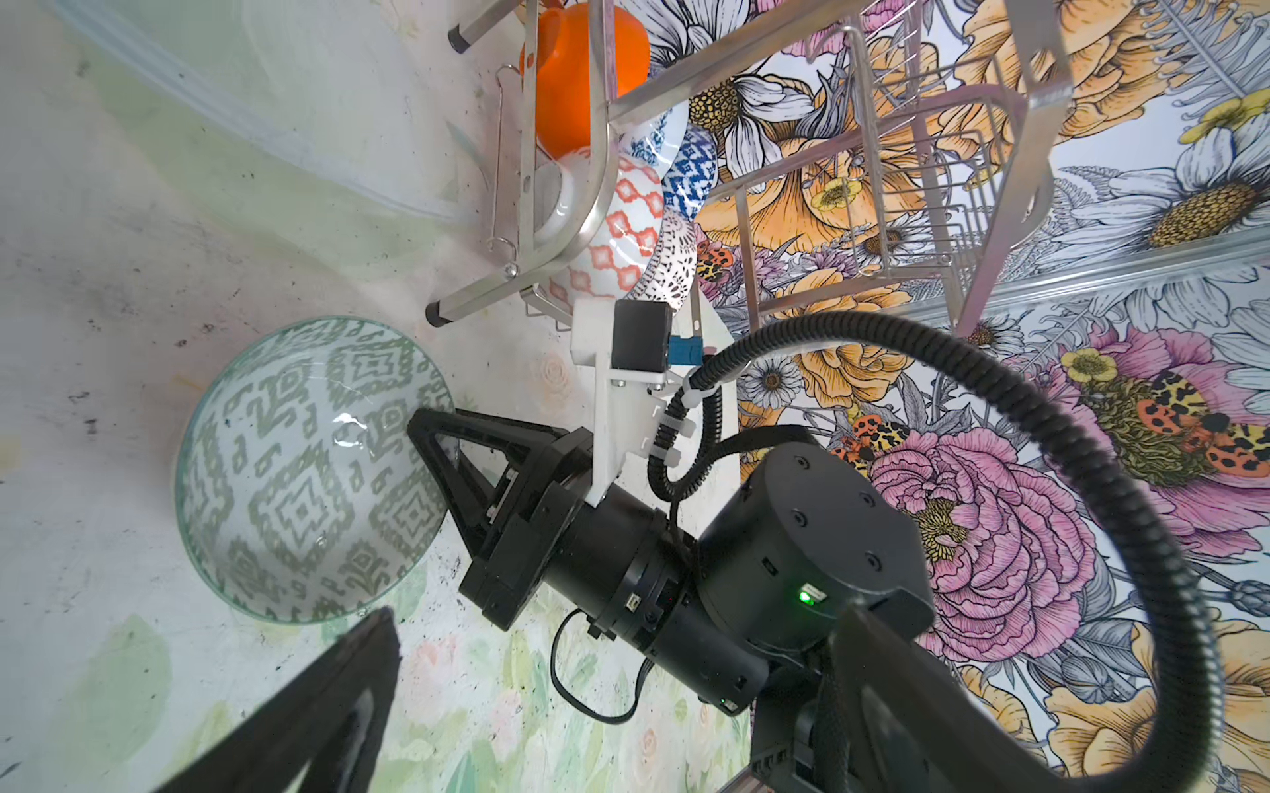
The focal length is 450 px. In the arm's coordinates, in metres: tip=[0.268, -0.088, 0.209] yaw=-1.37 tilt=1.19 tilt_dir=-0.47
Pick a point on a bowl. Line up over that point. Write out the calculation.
Bowl: at (302, 474)
Where the gripper would land: (267, 603)
Error right in the picture ≈ 0.011 m
Error up in the picture ≈ 0.051 m
Picture right, in the arm's axes = (cos(yaw), sin(yaw)) = (cos(-1.37), sin(-1.37)) = (0.199, -0.980)
Picture up, in the arm's axes = (-sin(yaw), cos(yaw)) = (0.980, 0.199)
Move = error right * picture right + error up * picture up = 0.011 * (0.199, -0.980) + 0.051 * (0.980, 0.199) = (0.052, -0.001) m
Target = tip + move = (0.268, -0.088) + (0.052, -0.001) = (0.320, -0.089) m
Length of the move = sqrt(0.052^2 + (-0.001)^2) = 0.052 m
Lined up already (within 0.02 m)? 0.052 >= 0.02, so no
